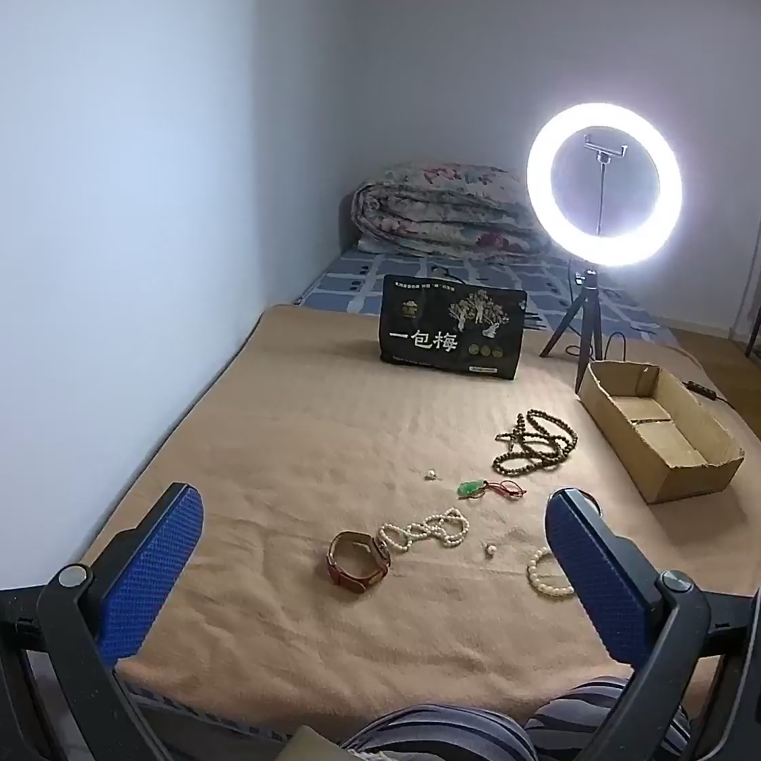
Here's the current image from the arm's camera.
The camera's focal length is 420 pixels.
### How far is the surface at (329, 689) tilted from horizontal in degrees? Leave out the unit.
0

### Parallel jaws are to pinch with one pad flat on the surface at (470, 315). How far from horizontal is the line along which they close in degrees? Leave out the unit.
12

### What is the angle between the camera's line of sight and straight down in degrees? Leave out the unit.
58

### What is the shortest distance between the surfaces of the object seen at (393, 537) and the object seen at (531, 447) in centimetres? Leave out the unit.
9

